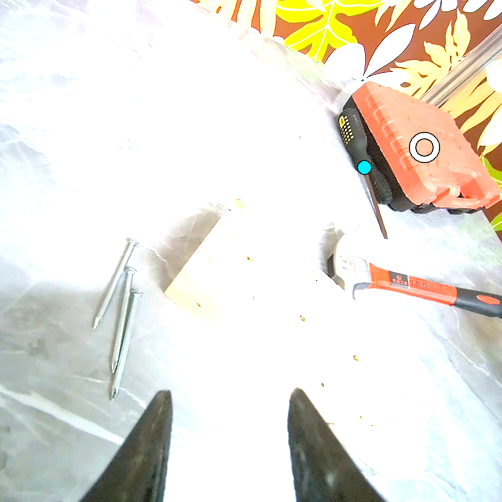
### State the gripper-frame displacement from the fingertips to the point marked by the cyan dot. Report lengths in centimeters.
right by 18.7, up by 0.6 and forward by 33.2

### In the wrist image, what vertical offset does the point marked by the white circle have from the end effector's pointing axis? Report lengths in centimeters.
up by 2.6

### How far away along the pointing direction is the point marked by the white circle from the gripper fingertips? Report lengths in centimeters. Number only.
35.3

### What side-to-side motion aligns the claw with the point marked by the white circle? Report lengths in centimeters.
right by 27.6

